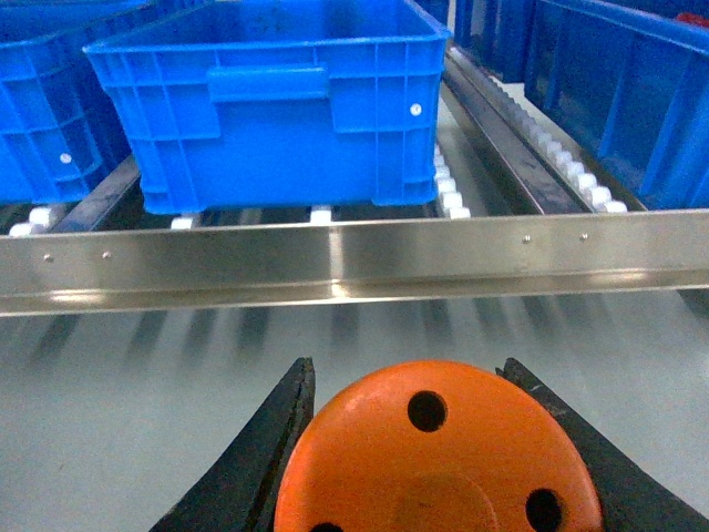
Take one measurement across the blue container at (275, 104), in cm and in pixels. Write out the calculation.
Actual span ≈ 29.9 cm
Opposite edges: (119, 110), (436, 98)
Span in the image = √((436 − 119)² + (110 − 98)²) = 317 px
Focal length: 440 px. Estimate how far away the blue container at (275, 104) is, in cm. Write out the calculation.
Distance = focal length × actual span ÷ span in the image = 440 × 29.9 ÷ 317 = 41.5 cm
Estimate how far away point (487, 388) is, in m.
0.07
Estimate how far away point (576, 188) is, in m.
0.55
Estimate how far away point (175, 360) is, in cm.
72.6
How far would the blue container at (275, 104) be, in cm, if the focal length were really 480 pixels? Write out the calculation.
Distance = focal length × actual span ÷ span in the image = 480 × 29.9 ÷ 317 = 45.3 cm
